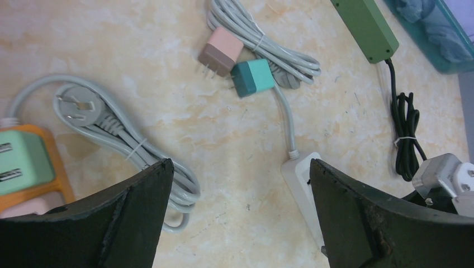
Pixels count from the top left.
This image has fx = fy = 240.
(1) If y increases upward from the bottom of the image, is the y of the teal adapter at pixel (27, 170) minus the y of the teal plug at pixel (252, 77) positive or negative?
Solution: Negative
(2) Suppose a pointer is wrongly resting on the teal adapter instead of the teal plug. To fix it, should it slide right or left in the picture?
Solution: Right
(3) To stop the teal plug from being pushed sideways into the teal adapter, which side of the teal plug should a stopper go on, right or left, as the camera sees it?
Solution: Left
